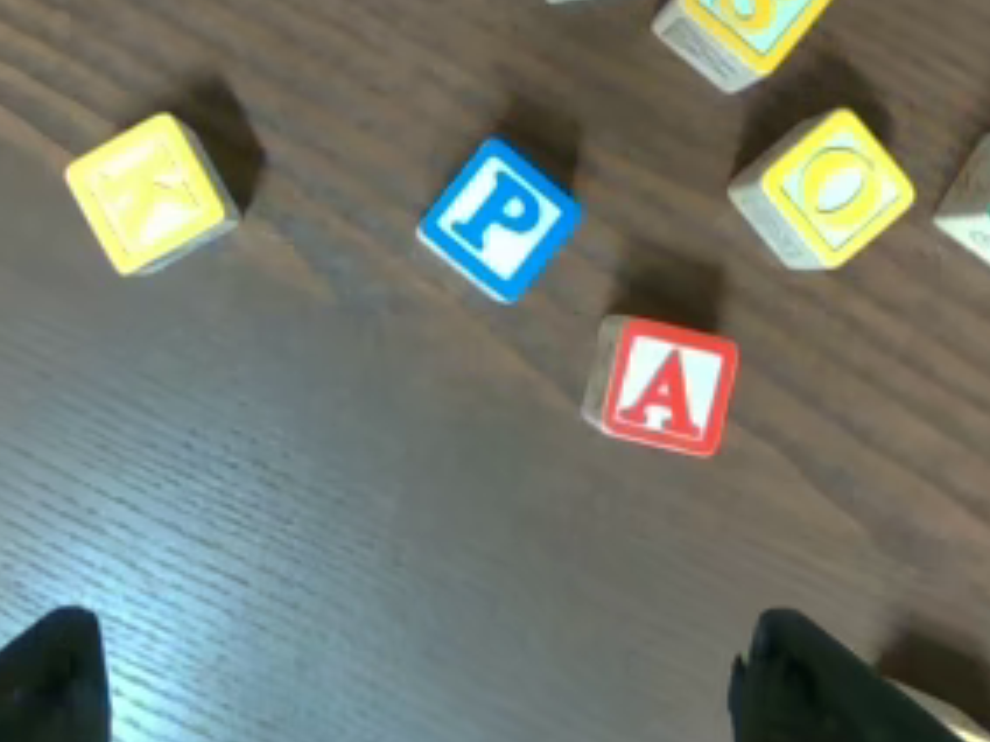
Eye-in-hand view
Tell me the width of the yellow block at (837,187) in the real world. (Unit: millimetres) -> 30 millimeters.
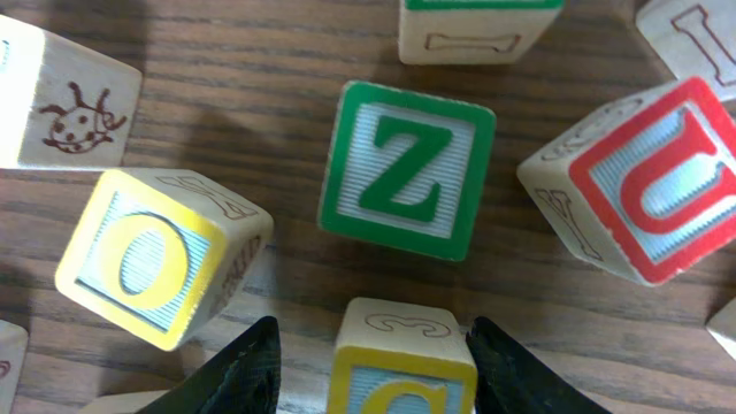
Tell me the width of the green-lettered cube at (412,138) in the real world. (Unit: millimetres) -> 29 millimeters.
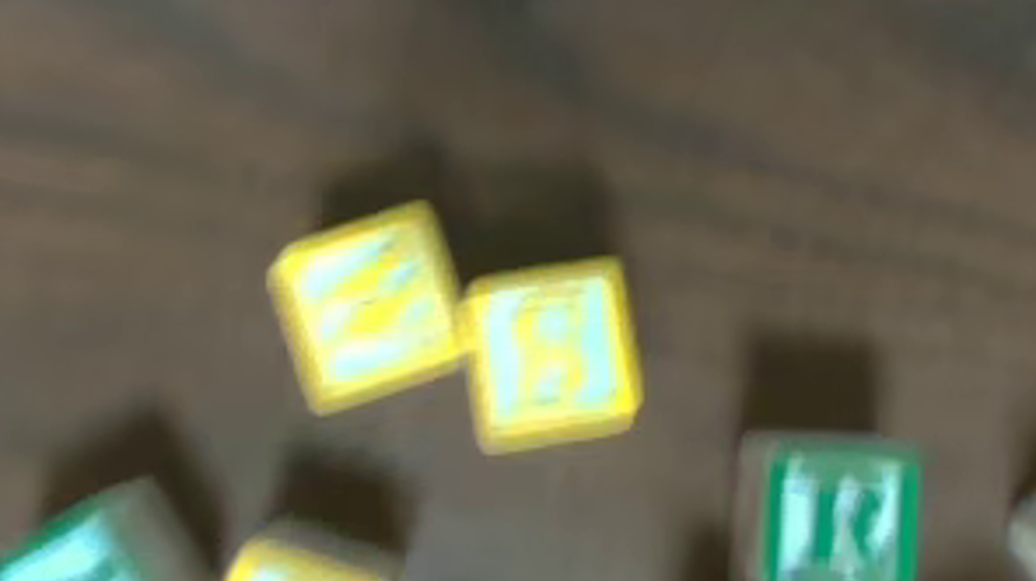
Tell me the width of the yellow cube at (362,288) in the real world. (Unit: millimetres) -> 33 millimeters.
